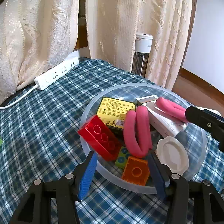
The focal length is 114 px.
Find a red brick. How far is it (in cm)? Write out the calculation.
Location: (101, 137)
Edge pixels: (92, 148), (111, 131)
Size in the image = sqrt((111 - 92)**2 + (148 - 131)**2) = 25 px
True size ~ 3.6 cm
Distance = focal length * true size / size in the image = 114 * 3.6 / 25 = 16.4 cm
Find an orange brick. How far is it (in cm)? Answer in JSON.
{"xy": [136, 170], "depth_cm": 13.3}
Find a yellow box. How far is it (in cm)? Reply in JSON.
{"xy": [115, 109], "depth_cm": 18.8}
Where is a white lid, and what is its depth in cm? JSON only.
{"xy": [173, 156], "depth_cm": 15.0}
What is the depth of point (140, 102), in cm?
21.1
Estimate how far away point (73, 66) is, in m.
0.363
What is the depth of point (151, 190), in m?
0.115
